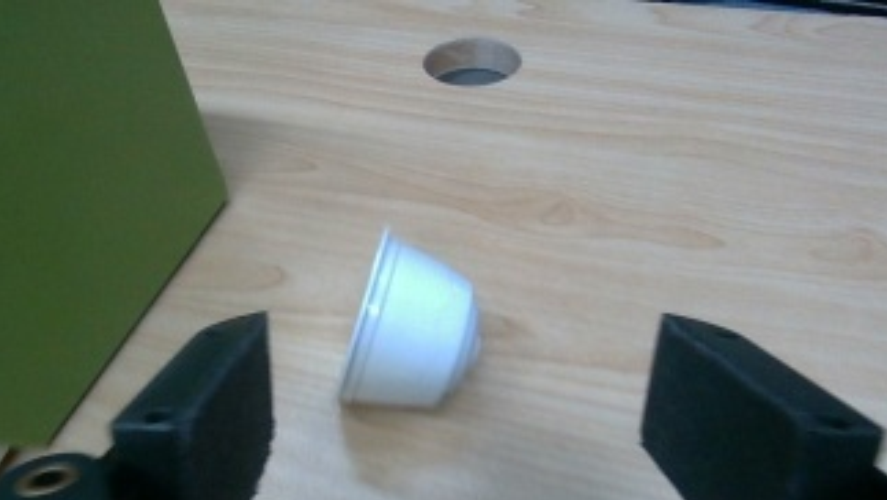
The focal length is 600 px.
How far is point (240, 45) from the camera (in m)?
0.336
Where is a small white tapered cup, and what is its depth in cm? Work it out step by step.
Position in the image: (416, 347)
Edges: (397, 406), (438, 263)
Size in pixels = sqrt((438 - 397)^2 + (406 - 263)^2) = 149 px
Real size: about 4.1 cm
Depth = focal length * real size / size in pixels = 600 * 4.1 / 149 = 16.5 cm
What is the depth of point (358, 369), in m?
0.161
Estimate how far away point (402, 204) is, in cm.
23.8
